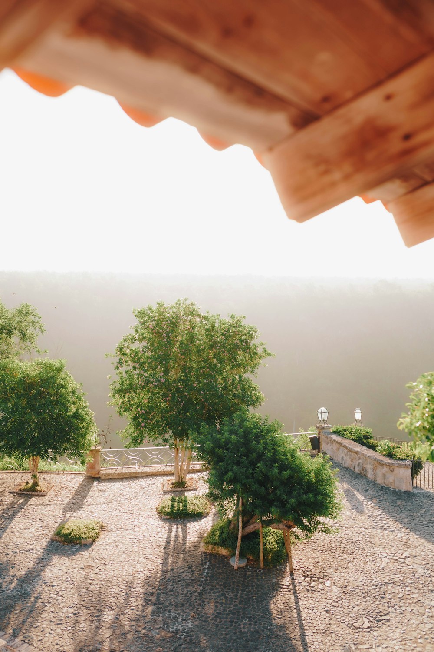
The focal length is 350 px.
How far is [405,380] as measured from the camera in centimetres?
4912

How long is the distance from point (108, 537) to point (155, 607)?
373 cm

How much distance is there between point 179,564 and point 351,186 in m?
10.7

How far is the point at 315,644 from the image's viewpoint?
6.65m

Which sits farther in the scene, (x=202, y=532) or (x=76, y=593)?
(x=202, y=532)

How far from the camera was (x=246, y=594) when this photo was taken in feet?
26.0

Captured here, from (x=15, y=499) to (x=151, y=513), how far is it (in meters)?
5.24

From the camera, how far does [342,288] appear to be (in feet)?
216

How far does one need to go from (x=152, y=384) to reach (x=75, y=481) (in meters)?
6.92

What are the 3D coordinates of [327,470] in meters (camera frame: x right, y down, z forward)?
(2.56, 3.35, 8.05)

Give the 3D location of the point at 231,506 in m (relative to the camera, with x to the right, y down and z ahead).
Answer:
(0.41, 5.23, 10.09)

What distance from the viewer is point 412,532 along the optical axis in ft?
34.6

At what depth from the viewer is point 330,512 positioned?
7.70 metres

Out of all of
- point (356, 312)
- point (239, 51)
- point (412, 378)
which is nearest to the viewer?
point (239, 51)

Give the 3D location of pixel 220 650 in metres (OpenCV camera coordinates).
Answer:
(0.07, 6.04, 6.48)

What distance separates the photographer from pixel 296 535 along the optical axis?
838 centimetres

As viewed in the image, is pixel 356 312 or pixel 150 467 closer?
pixel 150 467

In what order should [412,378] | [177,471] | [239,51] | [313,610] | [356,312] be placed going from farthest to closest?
[356,312], [412,378], [177,471], [313,610], [239,51]

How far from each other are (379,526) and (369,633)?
15.1 feet

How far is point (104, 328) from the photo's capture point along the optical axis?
51500mm

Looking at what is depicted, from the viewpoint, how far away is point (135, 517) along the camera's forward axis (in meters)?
12.1

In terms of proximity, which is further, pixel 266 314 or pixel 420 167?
pixel 266 314

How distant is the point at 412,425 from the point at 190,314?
9.63m
